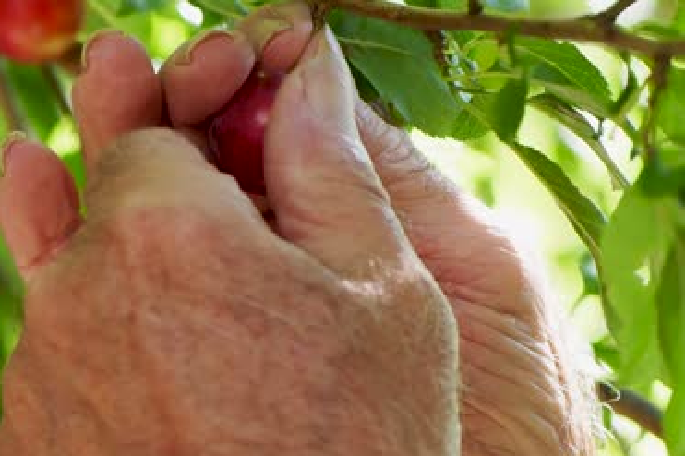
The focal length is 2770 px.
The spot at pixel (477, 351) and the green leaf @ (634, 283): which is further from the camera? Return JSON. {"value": "spot at pixel (477, 351)"}
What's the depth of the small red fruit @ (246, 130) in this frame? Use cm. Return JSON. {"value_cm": 71.4}
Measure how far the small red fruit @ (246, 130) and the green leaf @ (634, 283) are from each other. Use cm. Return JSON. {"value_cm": 11.9}
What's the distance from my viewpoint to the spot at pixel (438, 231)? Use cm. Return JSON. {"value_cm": 75.6}
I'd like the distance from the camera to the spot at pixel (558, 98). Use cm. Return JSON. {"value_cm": 75.7}
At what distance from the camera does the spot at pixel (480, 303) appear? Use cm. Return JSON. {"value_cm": 76.1}
